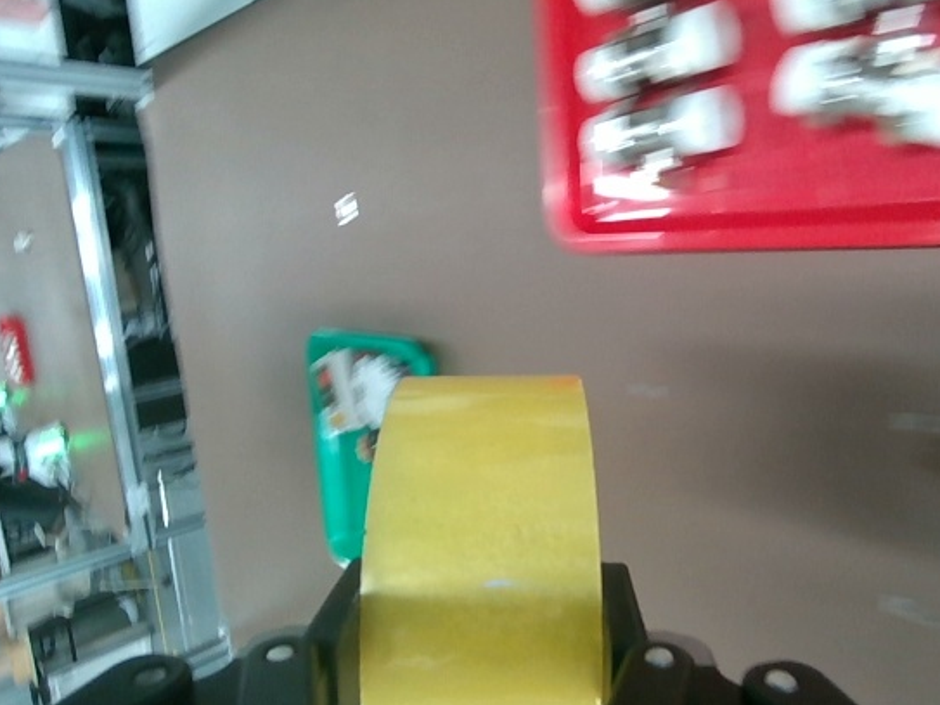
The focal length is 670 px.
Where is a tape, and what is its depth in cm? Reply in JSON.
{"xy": [482, 603], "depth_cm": 12.8}
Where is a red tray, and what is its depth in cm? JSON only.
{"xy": [797, 186], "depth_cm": 44.3}
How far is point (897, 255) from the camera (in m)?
0.41
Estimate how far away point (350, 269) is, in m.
0.85
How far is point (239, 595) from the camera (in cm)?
135.9
